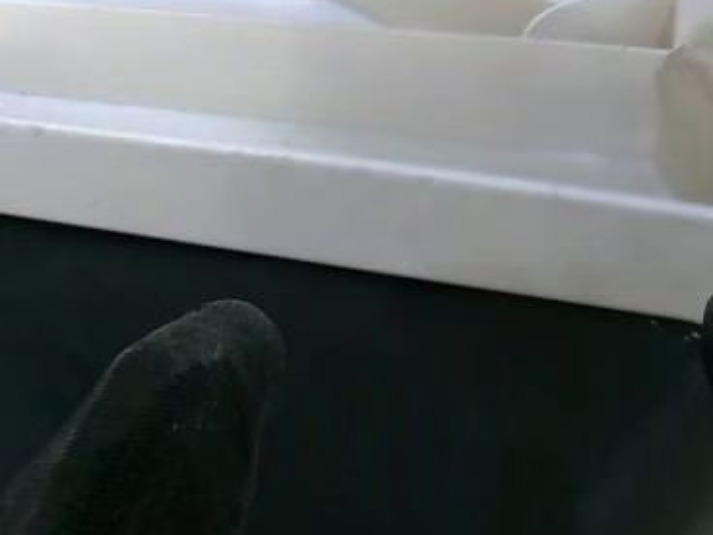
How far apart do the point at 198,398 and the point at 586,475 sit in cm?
8.3

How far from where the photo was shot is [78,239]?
0.624 feet

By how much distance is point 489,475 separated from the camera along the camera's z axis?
13.9 centimetres

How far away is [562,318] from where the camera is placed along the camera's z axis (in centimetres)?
14.7

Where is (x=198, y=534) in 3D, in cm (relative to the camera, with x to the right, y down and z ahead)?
(-1.4, 2.4, 7.4)

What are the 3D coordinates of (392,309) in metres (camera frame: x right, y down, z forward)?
(0.007, 0.008, 0.156)

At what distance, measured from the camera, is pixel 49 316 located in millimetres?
176

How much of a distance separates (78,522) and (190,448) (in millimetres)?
13

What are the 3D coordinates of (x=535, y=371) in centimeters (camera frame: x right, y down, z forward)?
(3.3, 1.9, 14.5)

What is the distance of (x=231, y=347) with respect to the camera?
0.087 meters

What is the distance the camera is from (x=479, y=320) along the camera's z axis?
152 mm

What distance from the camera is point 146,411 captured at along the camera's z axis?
0.238 feet

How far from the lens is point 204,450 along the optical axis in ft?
0.249

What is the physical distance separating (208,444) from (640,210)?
2.95 inches

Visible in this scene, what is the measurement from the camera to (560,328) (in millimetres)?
147
